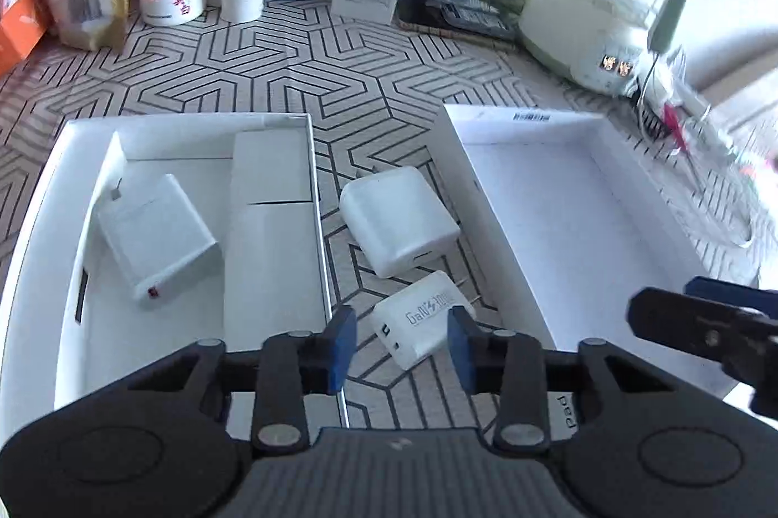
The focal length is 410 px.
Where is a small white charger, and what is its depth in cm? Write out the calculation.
Position in the image: (410, 320)
Edges: (383, 343), (459, 291)
Size in the image = √((459 − 383)² + (343 − 291)²) = 92 px
True size ≈ 4.8 cm
Distance from the camera = focal length × true size / size in the image = 410 × 4.8 / 92 = 21.4 cm
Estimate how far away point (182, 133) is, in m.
0.240
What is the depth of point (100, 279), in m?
0.189
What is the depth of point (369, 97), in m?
0.348
